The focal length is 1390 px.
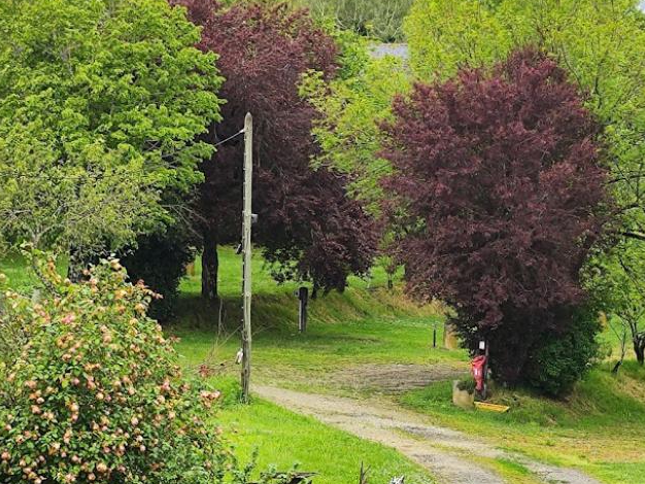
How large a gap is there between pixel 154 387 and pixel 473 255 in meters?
18.4

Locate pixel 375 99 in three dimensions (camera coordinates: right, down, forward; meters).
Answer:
(1.58, -4.25, 41.23)

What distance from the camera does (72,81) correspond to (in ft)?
137

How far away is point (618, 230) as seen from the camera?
1530 inches

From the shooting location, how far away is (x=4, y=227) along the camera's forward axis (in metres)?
37.0

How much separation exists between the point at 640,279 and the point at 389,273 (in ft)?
23.5

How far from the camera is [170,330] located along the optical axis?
4520cm

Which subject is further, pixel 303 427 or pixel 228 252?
pixel 228 252

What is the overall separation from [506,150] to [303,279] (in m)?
16.5

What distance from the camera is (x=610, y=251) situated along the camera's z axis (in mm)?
39271

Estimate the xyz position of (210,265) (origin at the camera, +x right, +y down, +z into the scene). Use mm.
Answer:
(-3932, 815, 48876)

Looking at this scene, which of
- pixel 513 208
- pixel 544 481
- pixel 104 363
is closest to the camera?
pixel 104 363

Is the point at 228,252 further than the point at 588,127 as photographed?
Yes

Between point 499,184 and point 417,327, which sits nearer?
point 499,184

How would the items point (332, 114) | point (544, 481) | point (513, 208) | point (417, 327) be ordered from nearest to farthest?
point (544, 481), point (513, 208), point (332, 114), point (417, 327)

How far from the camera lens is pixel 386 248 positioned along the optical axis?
38874 millimetres

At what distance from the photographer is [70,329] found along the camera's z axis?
1706 centimetres

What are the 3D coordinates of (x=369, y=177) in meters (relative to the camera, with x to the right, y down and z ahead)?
(1.37, -1.88, 40.37)

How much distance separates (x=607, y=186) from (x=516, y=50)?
4597 millimetres

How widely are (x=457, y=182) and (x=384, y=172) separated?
527 centimetres

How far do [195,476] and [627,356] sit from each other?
35055mm

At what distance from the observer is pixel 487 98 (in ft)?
115

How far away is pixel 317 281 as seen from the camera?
47.8 m
